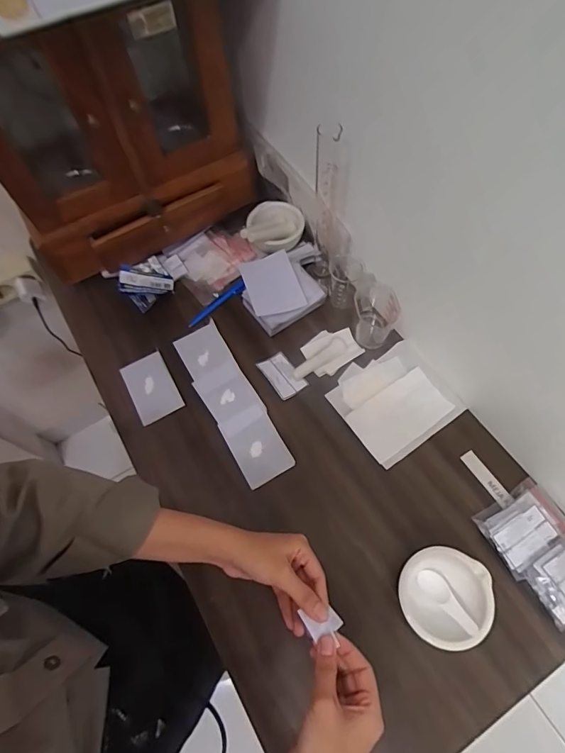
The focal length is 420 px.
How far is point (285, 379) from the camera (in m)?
0.647
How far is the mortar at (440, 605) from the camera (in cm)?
48.5
